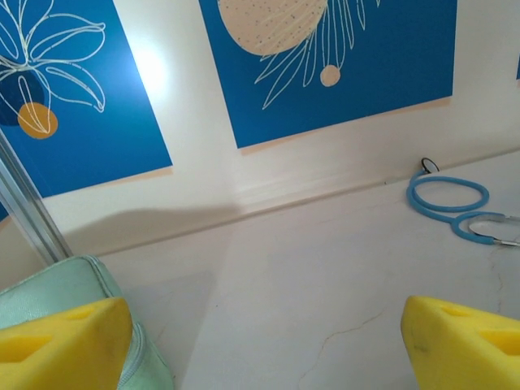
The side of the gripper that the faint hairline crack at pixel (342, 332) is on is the right.
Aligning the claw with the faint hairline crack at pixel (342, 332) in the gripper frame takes 0.09 meters right and 0.22 meters down.
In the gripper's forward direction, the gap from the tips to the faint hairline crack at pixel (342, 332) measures 0.18 meters.
